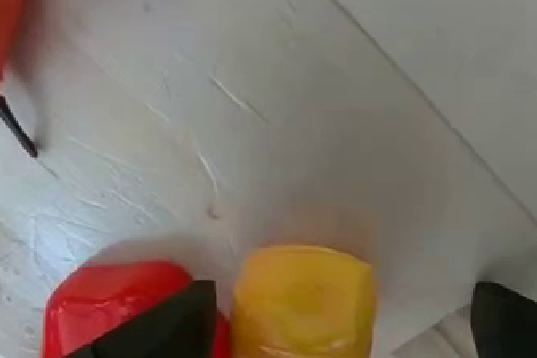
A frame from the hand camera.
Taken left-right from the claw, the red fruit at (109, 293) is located 2.1 inches to the left.
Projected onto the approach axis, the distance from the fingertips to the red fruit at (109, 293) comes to 0.2 inches.
